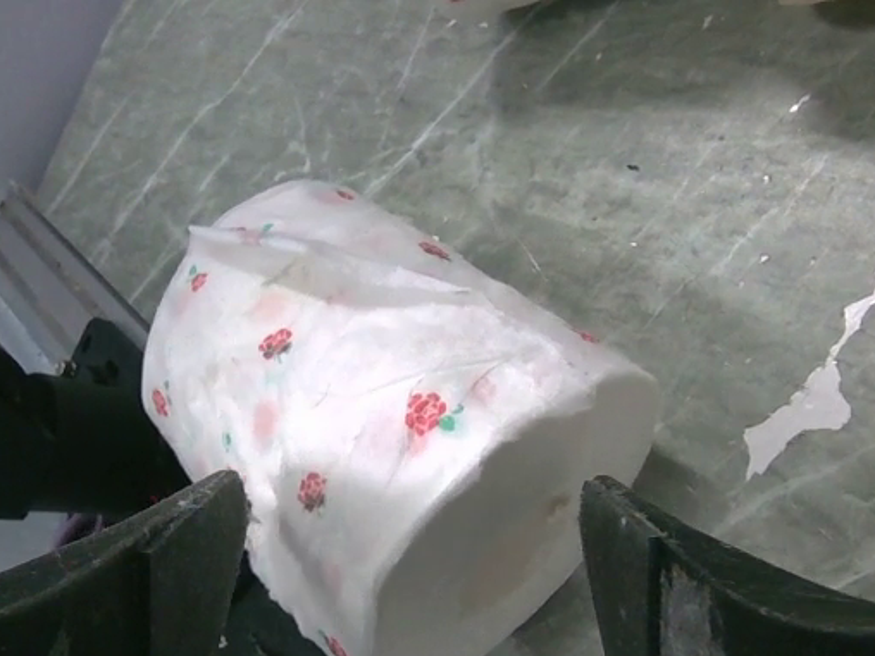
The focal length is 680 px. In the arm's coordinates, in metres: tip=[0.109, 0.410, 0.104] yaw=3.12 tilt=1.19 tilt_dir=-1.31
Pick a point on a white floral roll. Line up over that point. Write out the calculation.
White floral roll: at (391, 448)
Going straight down, the gripper lands at: (424, 484)
Offset right in the image ≈ 0.000 m
Offset up in the image ≈ 0.007 m
Image right, in the arm's axes = (cos(yaw), sin(yaw)) = (cos(3.12), sin(3.12)) = (-1.000, 0.022)
Image up, in the arm's axes = (-sin(yaw), cos(yaw)) = (-0.022, -1.000)
Move = offset right × image right + offset up × image up = 0.000 × (-1.000, 0.022) + 0.007 × (-0.022, -1.000) = (0.000, -0.007) m
Goal = tip + move = (0.109, 0.410) + (0.000, -0.007) = (0.109, 0.403) m
Length of the move = √(0.000² + (-0.007)²) = 0.007 m
Lined up to begin with (within 0.02 m)? 0.007 < 0.02, so yes
